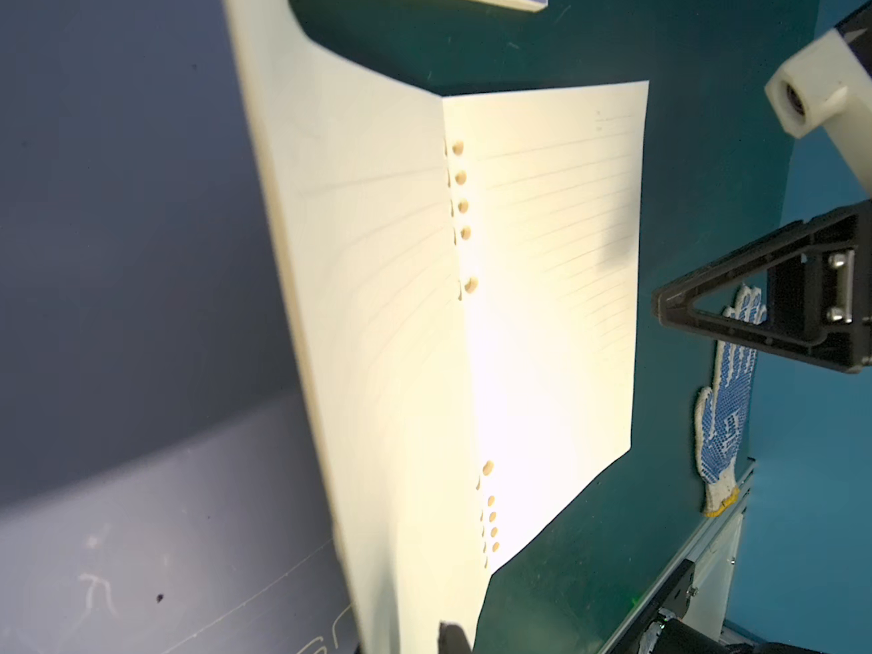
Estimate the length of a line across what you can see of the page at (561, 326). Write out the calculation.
True span: about 21.4 cm
Endpoints: (545, 90), (574, 496)
Apparent span = sqrt((574 - 545)^2 + (496 - 90)^2) = 407 px
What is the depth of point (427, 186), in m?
0.158
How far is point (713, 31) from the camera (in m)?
0.276
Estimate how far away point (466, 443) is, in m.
0.204
